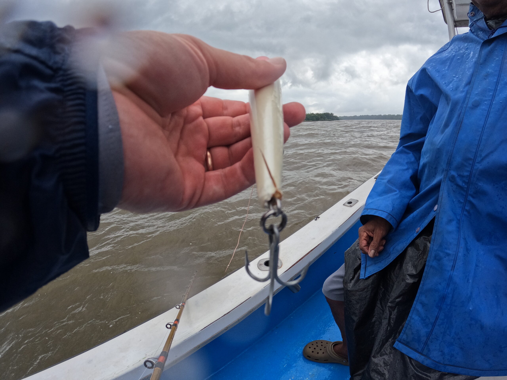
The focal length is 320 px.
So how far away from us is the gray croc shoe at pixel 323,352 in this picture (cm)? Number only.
146.9
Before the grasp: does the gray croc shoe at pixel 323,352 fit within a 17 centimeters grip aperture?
yes
